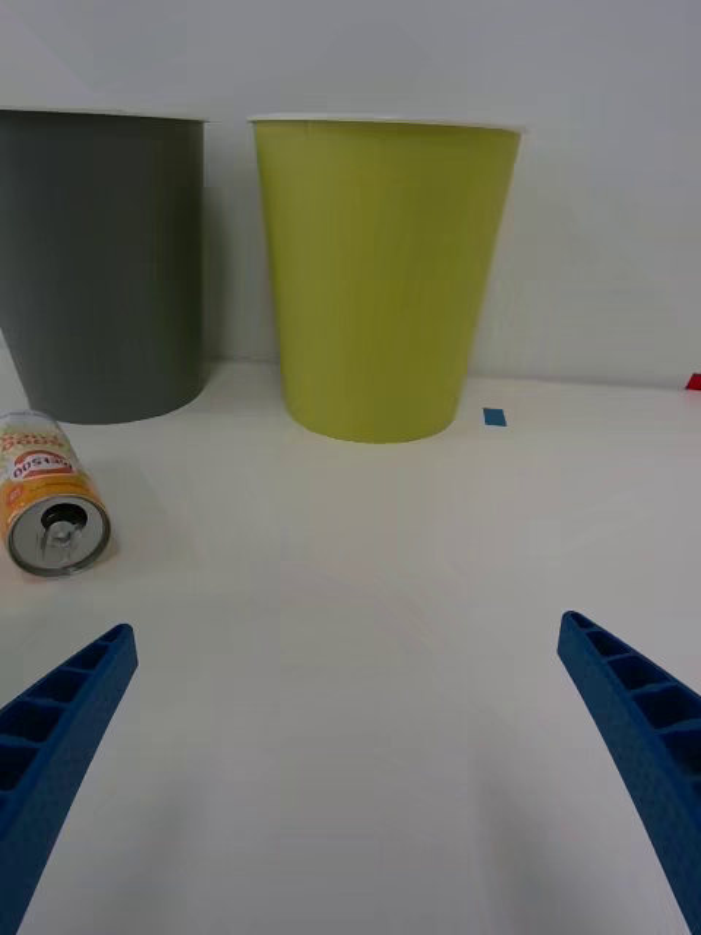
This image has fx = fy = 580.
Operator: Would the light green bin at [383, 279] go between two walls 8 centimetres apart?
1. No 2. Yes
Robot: 1
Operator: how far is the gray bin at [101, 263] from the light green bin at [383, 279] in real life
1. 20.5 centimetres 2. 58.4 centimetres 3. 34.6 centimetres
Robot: 1
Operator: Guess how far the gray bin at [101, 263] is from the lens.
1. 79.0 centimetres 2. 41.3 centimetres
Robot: 2
